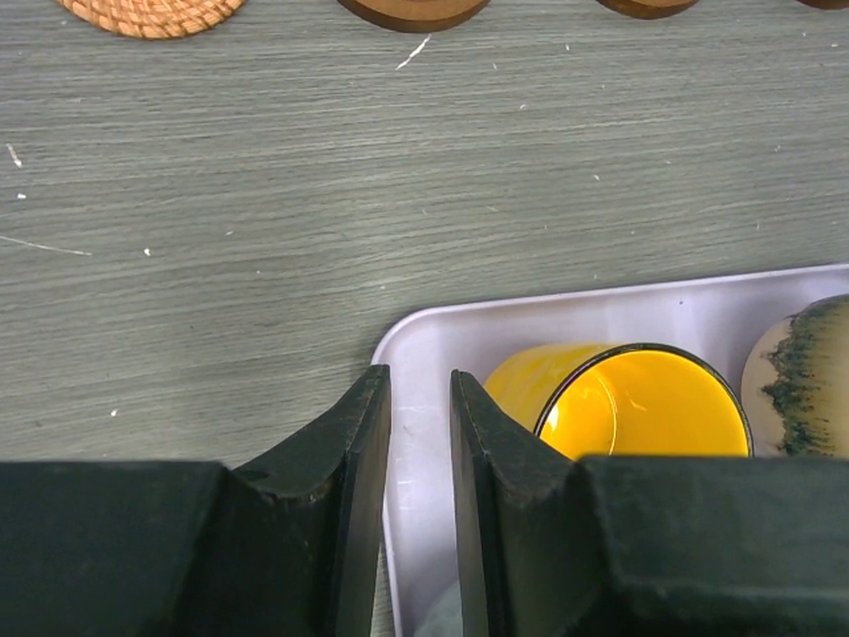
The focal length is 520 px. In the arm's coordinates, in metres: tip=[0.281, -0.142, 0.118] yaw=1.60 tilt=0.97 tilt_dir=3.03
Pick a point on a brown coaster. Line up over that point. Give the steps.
Brown coaster: pixel (137, 19)
Where the gripper would land: (375, 372)
Offset right in the image ≈ -0.112 m
Offset up in the image ≈ 0.154 m
Image right, in the arm's axes = (cos(yaw), sin(yaw)) = (cos(1.60), sin(1.60)) = (-0.029, 1.000)
Image up, in the arm's axes = (-sin(yaw), cos(yaw)) = (-1.000, -0.029)
Move = offset right × image right + offset up × image up = -0.112 × (-0.029, 1.000) + 0.154 × (-1.000, -0.029) = (-0.151, -0.116) m
New position = tip + move = (0.281, -0.142) + (-0.151, -0.116) = (0.130, -0.258) m
Distance to move = √((-0.151)² + (-0.116)²) = 0.190 m
Lined up to begin with (within 0.02 m)? 0.190 ≥ 0.02, so no
